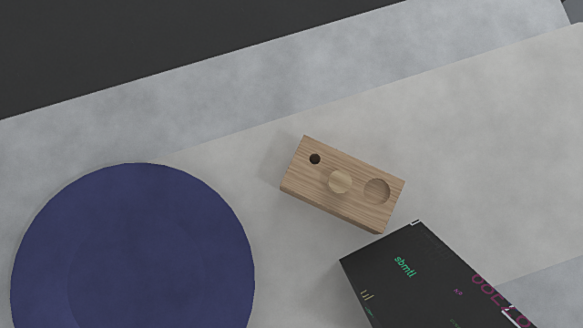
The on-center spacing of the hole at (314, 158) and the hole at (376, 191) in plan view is 2.9 inches.
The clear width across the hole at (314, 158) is 0.5 inches.
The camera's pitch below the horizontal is 81°.
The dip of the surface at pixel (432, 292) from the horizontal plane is 57°.
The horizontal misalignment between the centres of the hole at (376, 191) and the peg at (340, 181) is 1.6 inches.
